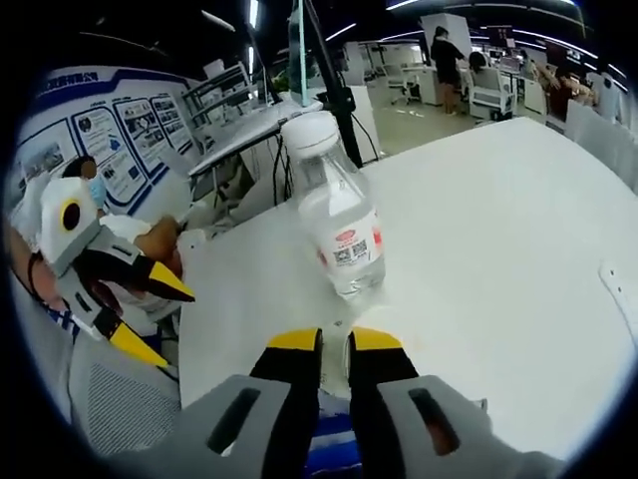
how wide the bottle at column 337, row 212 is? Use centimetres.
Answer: around 4.7 cm
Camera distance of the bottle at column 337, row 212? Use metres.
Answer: around 0.129 m
